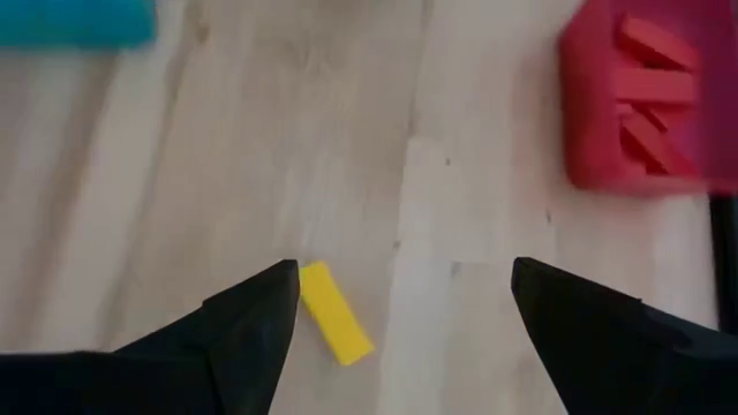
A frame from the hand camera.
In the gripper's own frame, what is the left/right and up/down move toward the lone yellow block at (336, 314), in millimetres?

To center the lone yellow block at (336, 314) on the tool axis, the gripper moves 35 millimetres to the left and 106 millimetres down.

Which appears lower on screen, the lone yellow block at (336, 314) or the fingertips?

The lone yellow block at (336, 314) is lower in the frame.

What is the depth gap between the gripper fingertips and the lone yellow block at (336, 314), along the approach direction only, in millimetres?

Along where the gripper points, the separation between its tips and the lone yellow block at (336, 314) is 125 millimetres.

